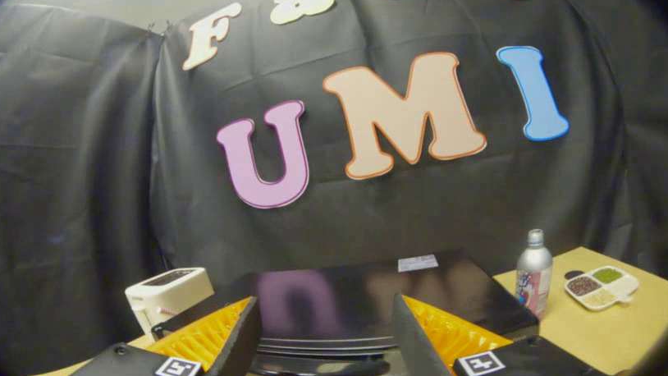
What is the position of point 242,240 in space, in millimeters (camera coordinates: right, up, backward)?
(-263, -172, -730)

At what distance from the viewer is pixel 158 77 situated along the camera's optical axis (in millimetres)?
836

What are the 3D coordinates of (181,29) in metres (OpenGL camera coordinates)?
(-0.668, 0.817, -0.841)

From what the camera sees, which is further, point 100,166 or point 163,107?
point 163,107

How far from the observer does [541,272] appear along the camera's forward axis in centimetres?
29.1

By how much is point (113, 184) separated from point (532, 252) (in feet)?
3.50

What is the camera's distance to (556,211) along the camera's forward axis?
509 millimetres

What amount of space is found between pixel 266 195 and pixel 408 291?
1.778ft

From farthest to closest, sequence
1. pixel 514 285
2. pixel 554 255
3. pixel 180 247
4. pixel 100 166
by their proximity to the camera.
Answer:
pixel 180 247, pixel 100 166, pixel 554 255, pixel 514 285

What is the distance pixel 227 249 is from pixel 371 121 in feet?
1.90

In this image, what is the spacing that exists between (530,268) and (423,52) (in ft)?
1.96

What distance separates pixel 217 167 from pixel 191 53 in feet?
1.85

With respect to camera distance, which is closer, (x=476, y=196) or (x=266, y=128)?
(x=476, y=196)

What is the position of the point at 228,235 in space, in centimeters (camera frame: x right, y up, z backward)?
(-31.2, -15.9, -74.2)

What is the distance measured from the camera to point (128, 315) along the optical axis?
556 millimetres

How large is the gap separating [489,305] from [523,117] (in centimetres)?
58.2

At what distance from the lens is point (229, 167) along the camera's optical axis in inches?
28.94

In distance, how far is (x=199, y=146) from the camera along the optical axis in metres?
0.77

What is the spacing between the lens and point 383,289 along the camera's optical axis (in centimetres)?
25.2

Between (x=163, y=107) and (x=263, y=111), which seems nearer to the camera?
(x=263, y=111)

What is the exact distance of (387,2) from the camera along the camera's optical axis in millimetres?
595

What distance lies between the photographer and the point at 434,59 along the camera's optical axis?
0.56 metres

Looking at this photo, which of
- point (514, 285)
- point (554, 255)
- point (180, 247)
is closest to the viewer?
point (514, 285)
